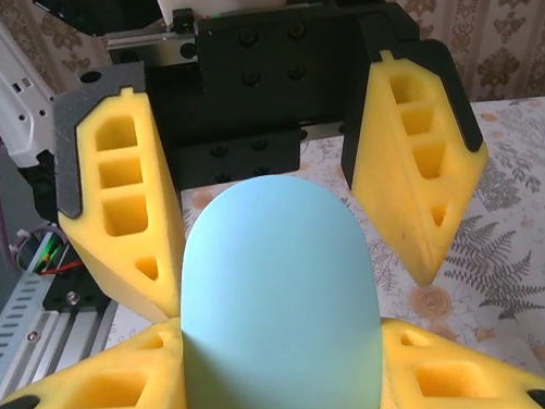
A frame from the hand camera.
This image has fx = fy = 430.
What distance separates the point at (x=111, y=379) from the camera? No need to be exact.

approx. 3 in

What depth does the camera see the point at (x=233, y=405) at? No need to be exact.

approx. 3 in

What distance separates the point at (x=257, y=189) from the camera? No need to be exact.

approx. 4 in

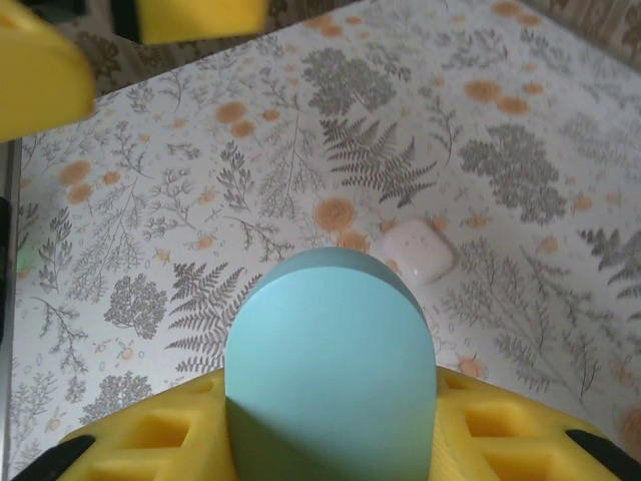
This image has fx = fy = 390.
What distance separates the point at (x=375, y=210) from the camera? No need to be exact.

approx. 15 in

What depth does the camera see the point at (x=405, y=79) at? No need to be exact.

approx. 19 in

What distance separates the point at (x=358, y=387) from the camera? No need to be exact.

approx. 3 in

